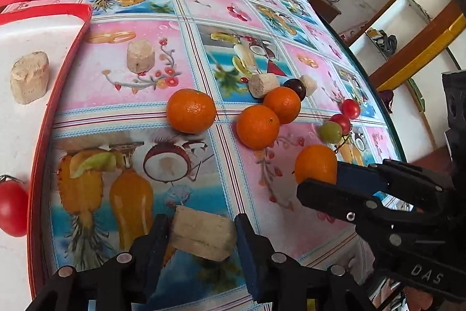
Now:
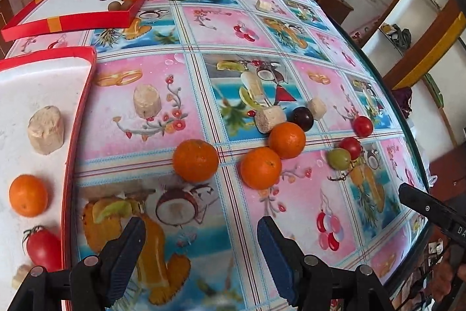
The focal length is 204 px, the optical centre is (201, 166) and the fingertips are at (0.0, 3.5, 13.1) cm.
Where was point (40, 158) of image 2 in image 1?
[18, 107]
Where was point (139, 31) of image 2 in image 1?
[134, 1]
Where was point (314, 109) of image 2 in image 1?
[305, 84]
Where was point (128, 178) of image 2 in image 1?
[114, 129]
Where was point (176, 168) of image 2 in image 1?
[169, 117]
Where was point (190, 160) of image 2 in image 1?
[186, 107]
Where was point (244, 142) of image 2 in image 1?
[238, 104]
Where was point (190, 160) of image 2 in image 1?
[185, 107]
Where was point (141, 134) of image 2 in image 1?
[131, 87]
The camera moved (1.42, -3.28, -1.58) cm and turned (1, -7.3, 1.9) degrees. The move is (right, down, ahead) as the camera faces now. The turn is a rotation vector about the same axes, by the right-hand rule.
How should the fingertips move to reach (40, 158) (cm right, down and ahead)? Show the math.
Same point in image 1: (18, 107)
Lens distortion: too large to triangulate
Depth ≈ 14.5 cm
Right of the camera ≈ -14.8 cm
Down from the camera ≈ -0.8 cm
Offset = (right, down, depth) - fingertips = (-14.8, -0.8, 14.5) - (0.0, 3.5, 13.1) = (-14.8, -4.3, 1.4) cm
Between the fingers? no
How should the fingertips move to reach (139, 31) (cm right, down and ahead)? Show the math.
Same point in image 1: (134, 1)
Lens distortion: too large to triangulate
Depth ≈ 23.3 cm
Right of the camera ≈ -8.7 cm
Down from the camera ≈ -19.0 cm
Offset = (right, down, depth) - fingertips = (-8.7, -19.0, 23.3) - (0.0, 3.5, 13.1) = (-8.7, -22.5, 10.2) cm
Between the fingers? no
